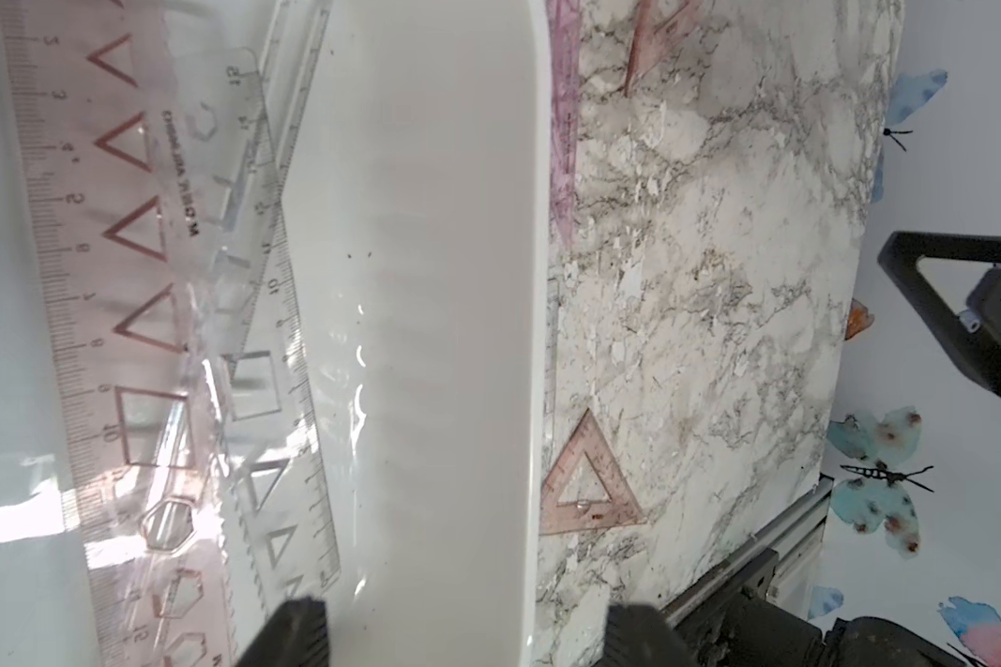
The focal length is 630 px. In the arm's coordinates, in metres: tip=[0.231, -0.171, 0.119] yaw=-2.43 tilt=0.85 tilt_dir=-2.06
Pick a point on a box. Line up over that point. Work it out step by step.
Box: at (520, 246)
Going straight down, the gripper lands at: (181, 433)
Gap right in the image ≈ 0.067 m
Gap up in the image ≈ 0.043 m
Image right, in the arm's axes = (cos(yaw), sin(yaw)) = (cos(-2.43), sin(-2.43)) = (-0.757, -0.653)
Image up, in the arm's axes = (-sin(yaw), cos(yaw)) = (0.653, -0.757)
Move = gap right * image right + gap up * image up = 0.067 * (-0.757, -0.653) + 0.043 * (0.653, -0.757) = (-0.023, -0.076) m
Target = tip + move = (0.231, -0.171) + (-0.023, -0.076) = (0.208, -0.247) m
Distance to move = sqrt((-0.023)^2 + (-0.076)^2) = 0.079 m
Lined up before moving (within 0.02 m)? 0.079 >= 0.02, so no
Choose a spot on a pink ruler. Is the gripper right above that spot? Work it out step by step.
Pink ruler: at (100, 246)
Going straight down, the gripper lands at: (181, 433)
Gap right in the image ≈ -0.015 m
Gap up in the image ≈ 0.047 m
Image right, in the arm's axes = (cos(yaw), sin(yaw)) = (cos(-2.43), sin(-2.43)) = (-0.757, -0.653)
Image up, in the arm's axes = (-sin(yaw), cos(yaw)) = (0.653, -0.757)
Move = gap right * image right + gap up * image up = -0.015 * (-0.757, -0.653) + 0.047 * (0.653, -0.757) = (0.042, -0.026) m
Target = tip + move = (0.231, -0.171) + (0.042, -0.026) = (0.273, -0.197) m
Distance to move = sqrt(0.042^2 + (-0.026)^2) = 0.049 m
Lined up (within 0.02 m)? 0.049 >= 0.02, so no
